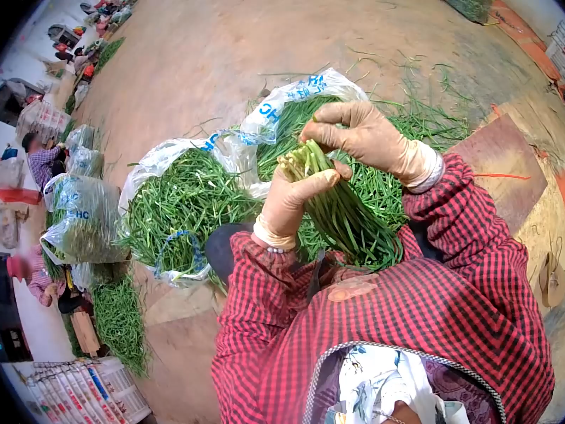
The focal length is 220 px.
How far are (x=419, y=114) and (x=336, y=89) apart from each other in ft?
1.37

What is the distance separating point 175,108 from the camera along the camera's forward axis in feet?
4.04

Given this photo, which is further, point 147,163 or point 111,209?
point 111,209

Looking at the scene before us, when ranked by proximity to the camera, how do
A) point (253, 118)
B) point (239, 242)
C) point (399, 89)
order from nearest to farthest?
point (239, 242), point (253, 118), point (399, 89)

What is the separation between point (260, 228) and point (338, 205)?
108 millimetres

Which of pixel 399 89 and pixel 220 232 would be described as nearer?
pixel 220 232

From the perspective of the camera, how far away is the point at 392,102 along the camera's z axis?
79.2cm

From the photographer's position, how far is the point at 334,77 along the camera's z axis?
0.62m

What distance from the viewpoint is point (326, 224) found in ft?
1.02

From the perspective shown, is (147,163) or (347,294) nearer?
(347,294)

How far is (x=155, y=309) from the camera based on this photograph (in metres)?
1.07

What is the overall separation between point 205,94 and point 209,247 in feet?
3.60

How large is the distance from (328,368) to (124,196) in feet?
2.66

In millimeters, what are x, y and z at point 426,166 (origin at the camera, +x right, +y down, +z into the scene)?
(153, -50, 190)

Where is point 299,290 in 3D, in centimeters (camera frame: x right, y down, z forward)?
(3.7, 17.3, 45.6)

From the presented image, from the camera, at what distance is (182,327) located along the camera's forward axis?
38.75 inches

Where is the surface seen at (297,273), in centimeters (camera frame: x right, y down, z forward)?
(3.4, 14.2, 48.4)

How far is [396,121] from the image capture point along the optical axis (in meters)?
0.76

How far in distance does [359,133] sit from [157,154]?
0.64m

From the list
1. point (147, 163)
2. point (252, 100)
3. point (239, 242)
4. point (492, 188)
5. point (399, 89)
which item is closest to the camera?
point (239, 242)

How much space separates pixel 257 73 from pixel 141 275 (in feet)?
4.55

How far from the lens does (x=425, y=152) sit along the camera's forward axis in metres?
0.19

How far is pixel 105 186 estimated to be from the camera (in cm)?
110.2
